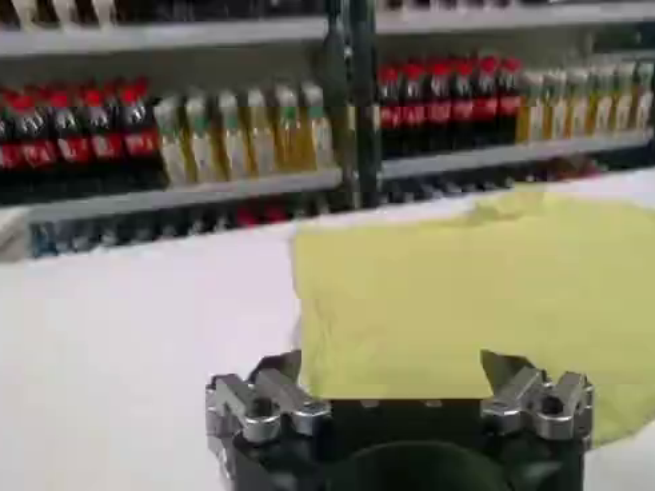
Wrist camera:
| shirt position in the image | (539, 295) |
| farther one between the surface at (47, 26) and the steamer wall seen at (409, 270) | steamer wall not found |
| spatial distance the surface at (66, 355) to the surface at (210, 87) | 42.3 in |
